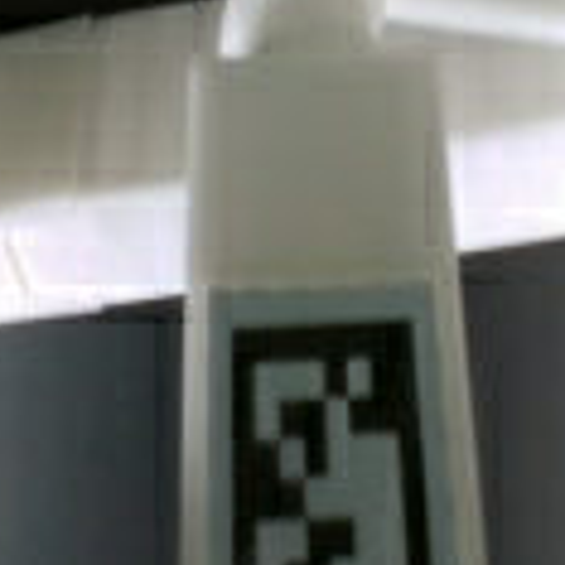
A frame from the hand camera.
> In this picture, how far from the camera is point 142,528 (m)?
0.280 metres
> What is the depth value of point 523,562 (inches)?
11.7 inches
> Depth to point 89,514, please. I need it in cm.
27.5 centimetres
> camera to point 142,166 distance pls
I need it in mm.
153 millimetres
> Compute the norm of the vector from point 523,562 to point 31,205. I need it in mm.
215 millimetres
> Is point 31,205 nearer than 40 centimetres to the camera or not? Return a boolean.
True
